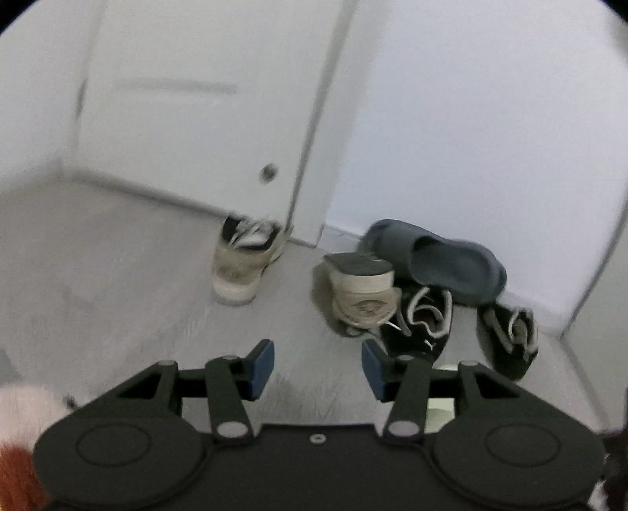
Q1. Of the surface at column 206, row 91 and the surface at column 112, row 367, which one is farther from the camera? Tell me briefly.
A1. The surface at column 206, row 91 sits farther back.

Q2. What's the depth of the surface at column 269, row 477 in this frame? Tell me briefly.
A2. It's 4.5 centimeters away.

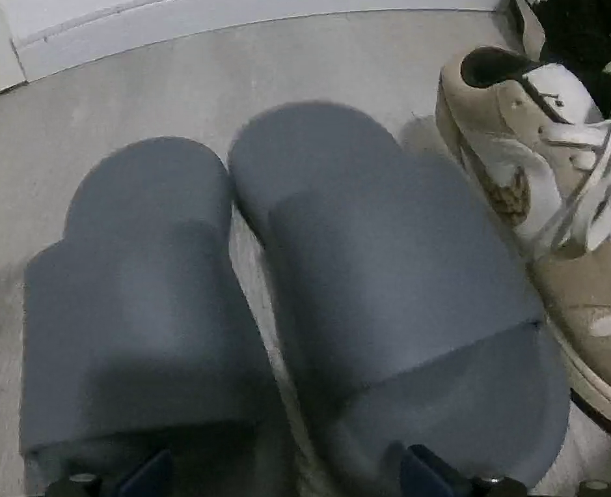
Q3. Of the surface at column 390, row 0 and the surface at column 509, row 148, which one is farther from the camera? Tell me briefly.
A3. The surface at column 390, row 0 sits farther back.

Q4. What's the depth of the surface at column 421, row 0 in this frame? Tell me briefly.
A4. It's 46.3 centimeters away.

